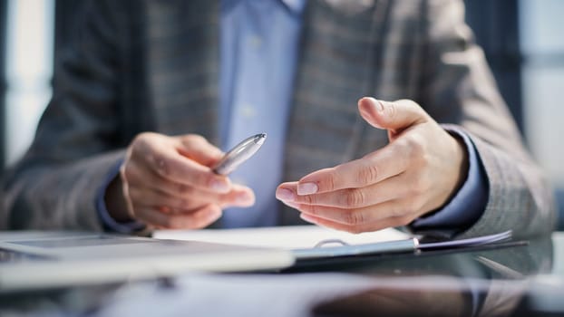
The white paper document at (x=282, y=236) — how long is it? 10.8 in
